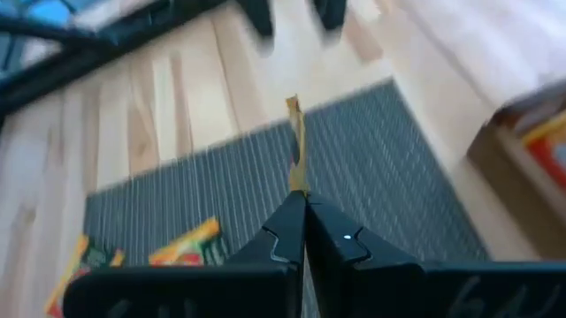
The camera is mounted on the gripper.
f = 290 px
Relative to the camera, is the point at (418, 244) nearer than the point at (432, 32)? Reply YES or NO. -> YES
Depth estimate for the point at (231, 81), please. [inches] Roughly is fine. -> 13
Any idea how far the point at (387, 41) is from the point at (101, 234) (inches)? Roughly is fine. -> 14
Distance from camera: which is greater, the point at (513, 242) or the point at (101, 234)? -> point at (101, 234)
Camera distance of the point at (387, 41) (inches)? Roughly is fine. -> 12
